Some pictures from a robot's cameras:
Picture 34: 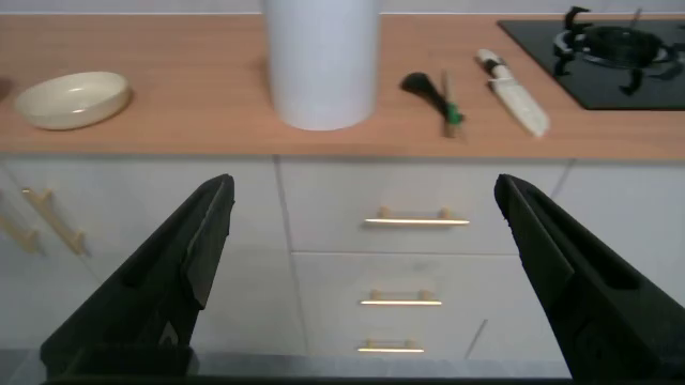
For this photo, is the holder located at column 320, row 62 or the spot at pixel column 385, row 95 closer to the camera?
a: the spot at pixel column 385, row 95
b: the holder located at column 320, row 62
b
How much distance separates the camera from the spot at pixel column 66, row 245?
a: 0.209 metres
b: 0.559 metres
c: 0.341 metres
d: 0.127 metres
b
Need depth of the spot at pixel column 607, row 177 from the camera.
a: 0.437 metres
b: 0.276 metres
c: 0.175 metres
a
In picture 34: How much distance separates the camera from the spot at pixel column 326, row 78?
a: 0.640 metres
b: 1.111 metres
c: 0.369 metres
c
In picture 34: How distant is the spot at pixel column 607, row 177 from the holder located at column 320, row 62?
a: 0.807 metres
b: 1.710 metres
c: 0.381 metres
c
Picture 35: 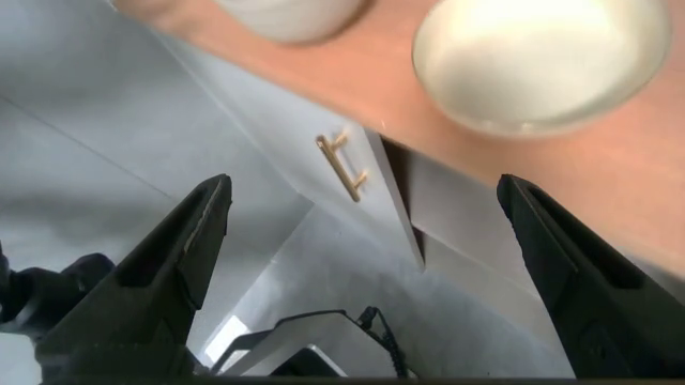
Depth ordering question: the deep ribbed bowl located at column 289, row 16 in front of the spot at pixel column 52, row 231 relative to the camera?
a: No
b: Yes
b
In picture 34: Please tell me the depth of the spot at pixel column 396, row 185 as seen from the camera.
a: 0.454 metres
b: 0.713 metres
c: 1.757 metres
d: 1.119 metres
a
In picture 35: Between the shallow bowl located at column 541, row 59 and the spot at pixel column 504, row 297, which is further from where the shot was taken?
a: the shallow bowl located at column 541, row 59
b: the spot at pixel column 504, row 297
b
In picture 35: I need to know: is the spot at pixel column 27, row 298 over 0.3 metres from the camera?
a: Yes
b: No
a
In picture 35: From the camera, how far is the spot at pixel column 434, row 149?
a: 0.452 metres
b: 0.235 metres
b
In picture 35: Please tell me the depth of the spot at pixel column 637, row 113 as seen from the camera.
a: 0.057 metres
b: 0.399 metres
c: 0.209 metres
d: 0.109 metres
c
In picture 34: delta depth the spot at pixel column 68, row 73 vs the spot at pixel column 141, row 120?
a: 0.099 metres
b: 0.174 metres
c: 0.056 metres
a
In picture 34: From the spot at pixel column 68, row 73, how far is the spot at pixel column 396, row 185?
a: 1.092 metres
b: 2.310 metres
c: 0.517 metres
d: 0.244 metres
c
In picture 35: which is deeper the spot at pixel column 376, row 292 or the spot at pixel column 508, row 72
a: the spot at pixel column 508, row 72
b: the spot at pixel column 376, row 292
b
